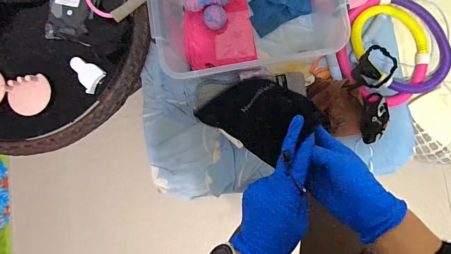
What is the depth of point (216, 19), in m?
0.923
